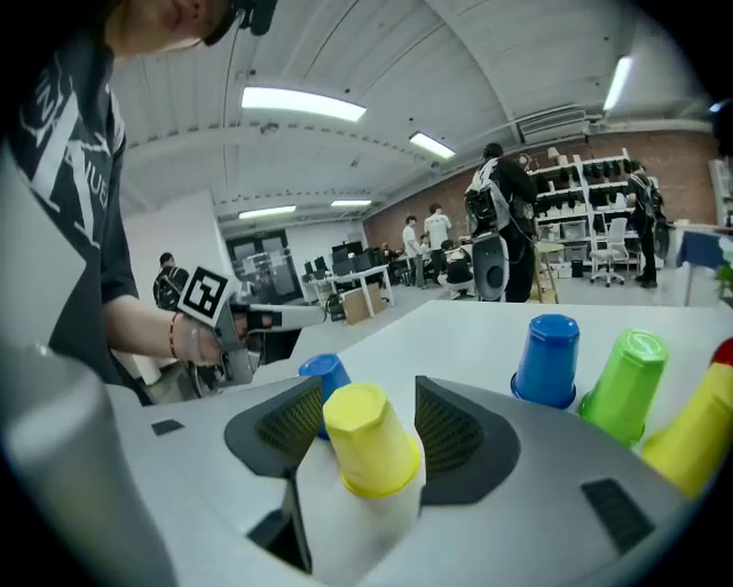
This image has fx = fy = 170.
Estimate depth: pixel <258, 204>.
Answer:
Somewhere near 3.16 m.
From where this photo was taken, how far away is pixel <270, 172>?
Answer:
The depth is 2.43 m.
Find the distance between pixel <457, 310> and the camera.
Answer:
It's about 0.40 m away.
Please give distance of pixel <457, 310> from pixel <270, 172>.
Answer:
I'd say 3.50 m.
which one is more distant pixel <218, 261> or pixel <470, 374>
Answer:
Pixel <218, 261> is more distant.
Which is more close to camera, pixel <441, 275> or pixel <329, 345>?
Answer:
That's pixel <329, 345>.
